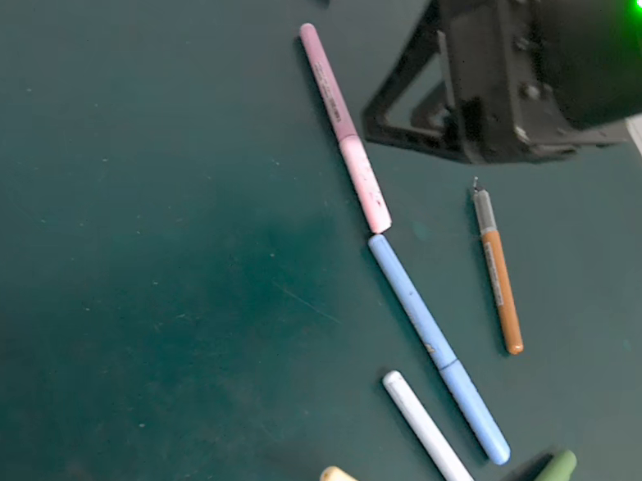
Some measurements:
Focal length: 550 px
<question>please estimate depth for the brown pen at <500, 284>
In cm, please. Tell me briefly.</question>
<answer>Close to 35.5 centimeters.</answer>
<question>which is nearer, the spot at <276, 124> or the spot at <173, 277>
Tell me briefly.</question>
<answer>The closer one is the spot at <173, 277>.</answer>
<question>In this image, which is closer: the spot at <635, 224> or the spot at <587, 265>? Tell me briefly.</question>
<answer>The spot at <587, 265> sits closer.</answer>
